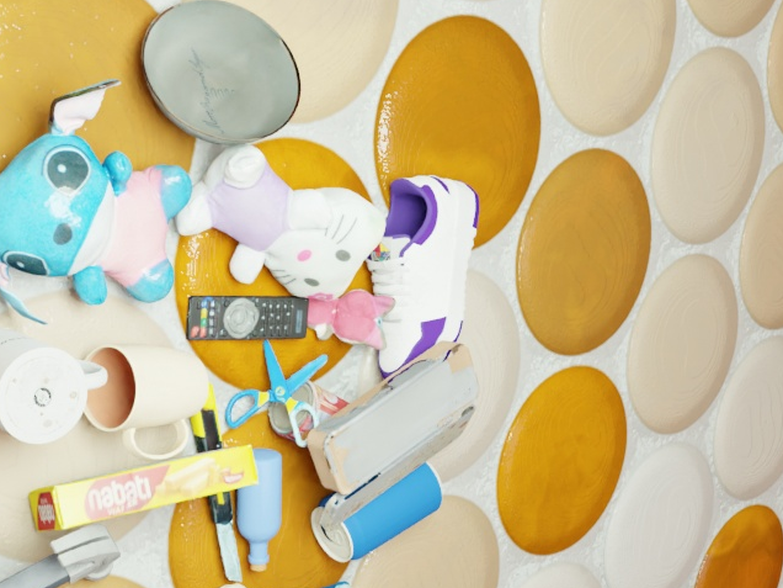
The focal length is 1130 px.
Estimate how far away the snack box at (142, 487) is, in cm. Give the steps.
Edge pixels: (32, 514), (255, 464)
Actual size across the line of sight: about 21.7 cm
Size in the image = sqrt((255 - 32)^2 + (514 - 464)^2) = 229 px
Distance from the camera = focal length * actual size / size in the image = 1130 * 21.7 / 229 = 107.1 cm
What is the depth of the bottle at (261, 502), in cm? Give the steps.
Edge pixels: (258, 448), (258, 571)
Actual size across the line of sight: about 13.2 cm
Size in the image = 571 - 448 = 123 px
Distance from the camera = focal length * actual size / size in the image = 1130 * 13.2 / 123 = 121.3 cm
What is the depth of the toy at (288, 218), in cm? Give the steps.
Edge pixels: (193, 189), (361, 266)
Actual size across the line of sight: about 18.4 cm
Size in the image = sqrt((361 - 193)^2 + (266 - 189)^2) = 185 px
Distance from the camera = focal length * actual size / size in the image = 1130 * 18.4 / 185 = 112.4 cm
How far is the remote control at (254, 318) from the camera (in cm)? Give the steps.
Edge pixels: (185, 319), (307, 319)
Actual size across the line of sight: about 12.5 cm
Size in the image = 307 - 185 = 122 px
Distance from the camera = focal length * actual size / size in the image = 1130 * 12.5 / 122 = 115.8 cm
